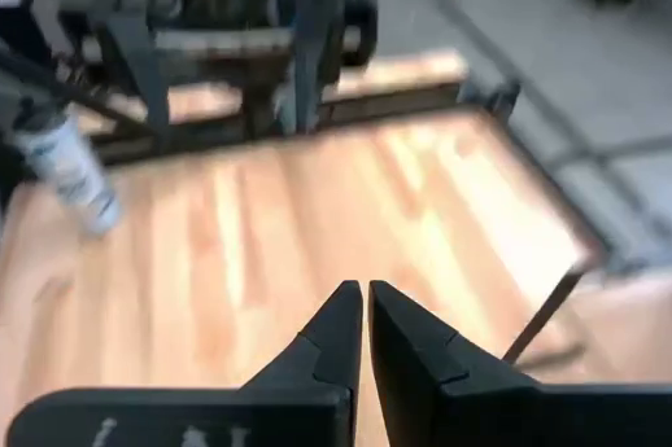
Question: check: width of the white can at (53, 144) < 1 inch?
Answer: nope

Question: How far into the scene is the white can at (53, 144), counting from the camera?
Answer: It's 0.436 metres away.

